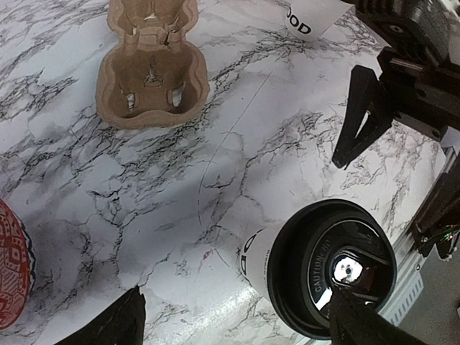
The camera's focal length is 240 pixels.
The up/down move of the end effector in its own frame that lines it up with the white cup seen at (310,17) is 17.6 centimetres up.
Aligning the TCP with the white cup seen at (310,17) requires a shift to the right.
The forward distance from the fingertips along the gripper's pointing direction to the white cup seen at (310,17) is 29.1 centimetres.
